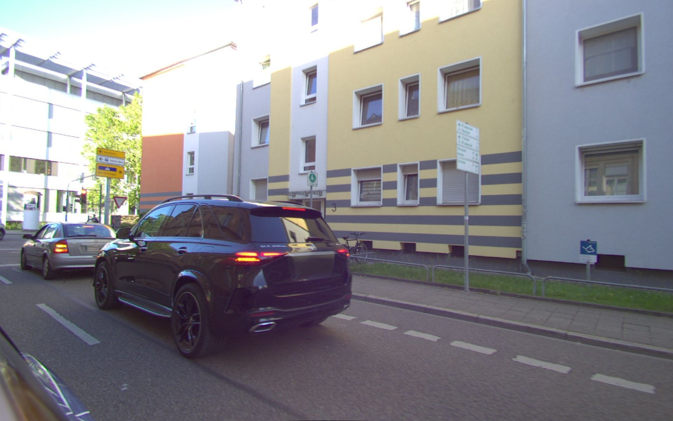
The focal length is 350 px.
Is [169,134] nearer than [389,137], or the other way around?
[389,137]

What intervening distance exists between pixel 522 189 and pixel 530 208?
51 cm

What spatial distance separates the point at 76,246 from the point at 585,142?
1234 centimetres

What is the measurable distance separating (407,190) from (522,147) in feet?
12.0

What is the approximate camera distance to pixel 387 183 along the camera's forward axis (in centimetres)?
1169

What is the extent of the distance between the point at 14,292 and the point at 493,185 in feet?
37.5

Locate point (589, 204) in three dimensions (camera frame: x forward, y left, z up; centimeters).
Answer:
(820, -605, 12)

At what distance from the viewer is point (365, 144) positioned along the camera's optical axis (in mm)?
12288

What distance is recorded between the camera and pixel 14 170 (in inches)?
1879

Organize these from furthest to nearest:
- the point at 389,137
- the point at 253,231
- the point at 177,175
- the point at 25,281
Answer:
the point at 177,175
the point at 389,137
the point at 25,281
the point at 253,231

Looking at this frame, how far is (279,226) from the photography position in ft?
12.6

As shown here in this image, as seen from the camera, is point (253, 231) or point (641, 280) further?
point (641, 280)

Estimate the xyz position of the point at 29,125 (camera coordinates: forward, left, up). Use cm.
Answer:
(4535, 3911, 1054)

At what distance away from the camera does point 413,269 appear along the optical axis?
9.62 meters

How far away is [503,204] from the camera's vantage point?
9.44 meters

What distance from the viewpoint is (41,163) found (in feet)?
166

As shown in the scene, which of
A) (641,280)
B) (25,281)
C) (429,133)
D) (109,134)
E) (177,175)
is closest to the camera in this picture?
(641,280)

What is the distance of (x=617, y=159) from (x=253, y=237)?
9.14m

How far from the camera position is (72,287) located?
767 centimetres

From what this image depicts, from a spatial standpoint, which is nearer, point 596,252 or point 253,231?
point 253,231

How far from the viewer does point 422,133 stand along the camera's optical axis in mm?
10981

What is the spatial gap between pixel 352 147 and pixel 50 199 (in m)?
51.9

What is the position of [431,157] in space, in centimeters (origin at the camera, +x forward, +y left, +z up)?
(1073, -308, 155)
